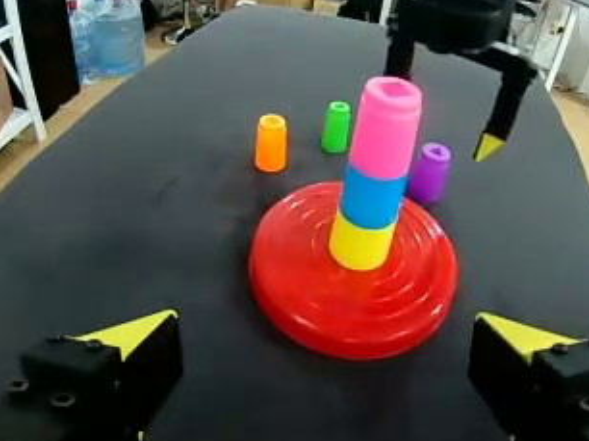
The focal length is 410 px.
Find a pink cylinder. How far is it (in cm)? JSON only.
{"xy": [389, 112], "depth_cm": 22.8}
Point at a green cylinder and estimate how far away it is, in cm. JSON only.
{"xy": [337, 112], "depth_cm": 43.9}
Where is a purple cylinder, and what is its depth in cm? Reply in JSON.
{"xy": [428, 180], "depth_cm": 39.6}
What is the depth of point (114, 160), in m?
0.406
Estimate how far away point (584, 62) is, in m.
2.682
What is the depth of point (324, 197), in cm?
36.3
